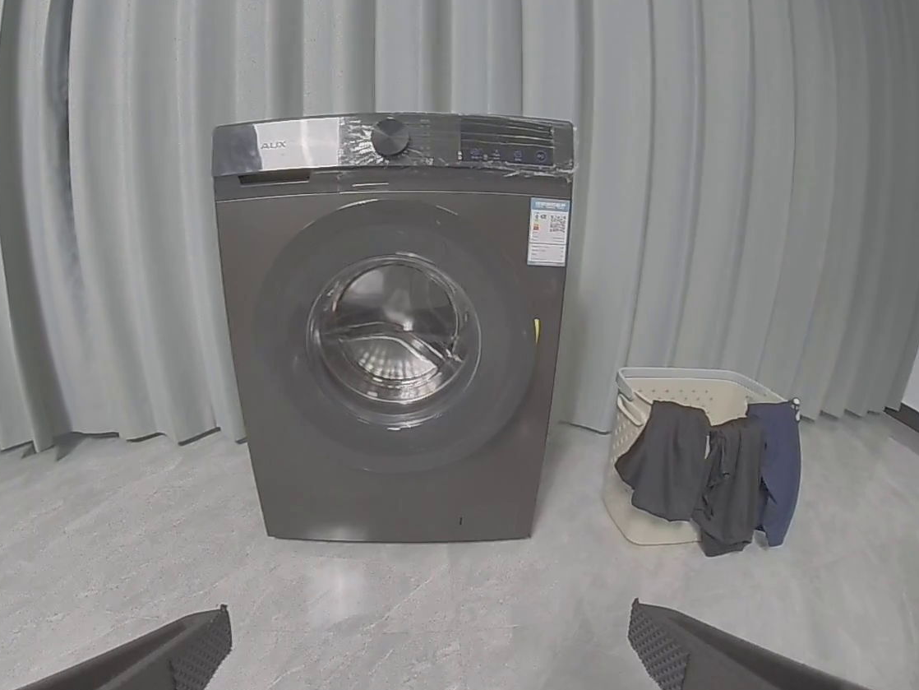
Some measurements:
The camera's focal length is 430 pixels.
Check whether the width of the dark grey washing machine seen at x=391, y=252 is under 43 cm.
No
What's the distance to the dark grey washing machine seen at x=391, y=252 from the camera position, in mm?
I'd say 645 mm.
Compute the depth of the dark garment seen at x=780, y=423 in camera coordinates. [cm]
Approximately 71.4 cm.
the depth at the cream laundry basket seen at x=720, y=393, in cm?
Depth: 96.9 cm.
